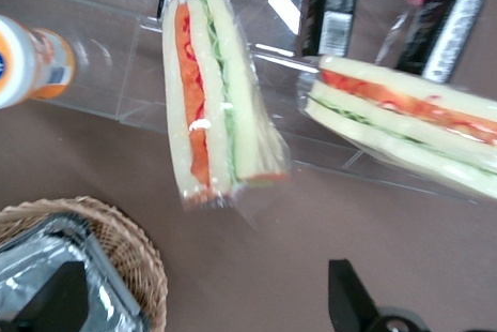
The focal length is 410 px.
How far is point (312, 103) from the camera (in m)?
0.307
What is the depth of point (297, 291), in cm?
48.4
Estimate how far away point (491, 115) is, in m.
0.223
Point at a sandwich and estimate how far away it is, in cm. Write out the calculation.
Pixel: (469, 142)
Edge pixels: (415, 173), (442, 85)
Span in pixels = sqrt((442 - 415)^2 + (173 - 85)^2) = 92 px
True span: about 5.5 cm
Distance = focal length * true span / span in pixels = 410 * 5.5 / 92 = 24.5 cm
